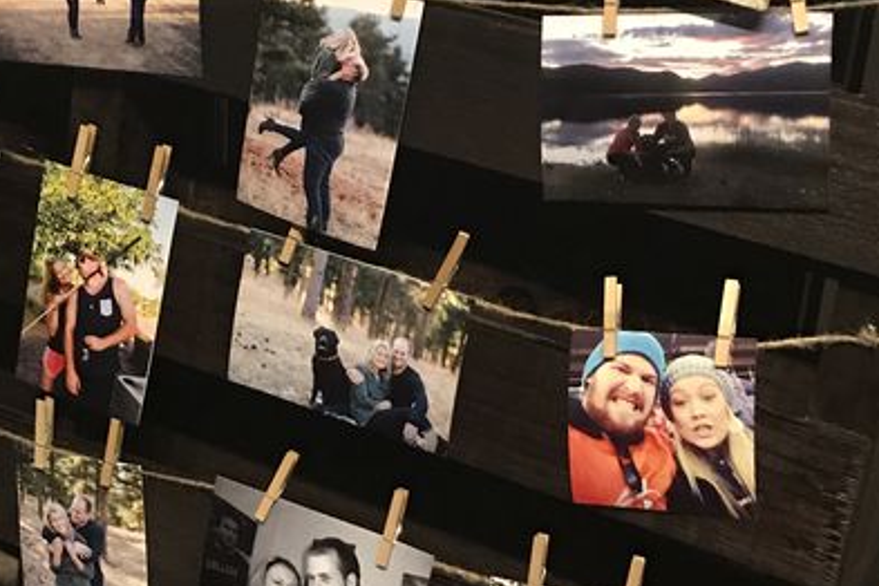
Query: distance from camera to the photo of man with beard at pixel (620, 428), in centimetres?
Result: 147.2
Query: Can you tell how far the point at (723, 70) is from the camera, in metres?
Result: 1.400
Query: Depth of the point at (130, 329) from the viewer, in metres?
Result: 1.607
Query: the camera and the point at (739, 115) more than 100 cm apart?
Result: Yes.
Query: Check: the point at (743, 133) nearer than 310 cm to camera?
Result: Yes.
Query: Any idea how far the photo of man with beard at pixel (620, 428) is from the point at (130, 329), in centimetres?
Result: 30.9
